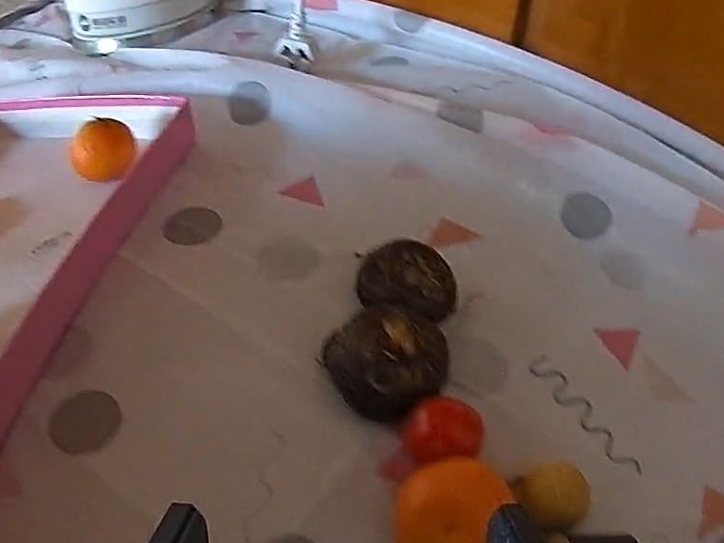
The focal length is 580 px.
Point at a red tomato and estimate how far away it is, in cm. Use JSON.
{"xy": [443, 426], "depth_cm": 20.7}
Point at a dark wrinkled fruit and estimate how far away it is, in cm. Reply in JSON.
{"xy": [386, 358], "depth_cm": 22.1}
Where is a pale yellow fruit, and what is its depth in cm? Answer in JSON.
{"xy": [553, 493], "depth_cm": 19.6}
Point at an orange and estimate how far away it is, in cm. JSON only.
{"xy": [443, 506], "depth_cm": 17.8}
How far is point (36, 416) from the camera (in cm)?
21.9
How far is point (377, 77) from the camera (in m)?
0.406
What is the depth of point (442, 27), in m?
0.413
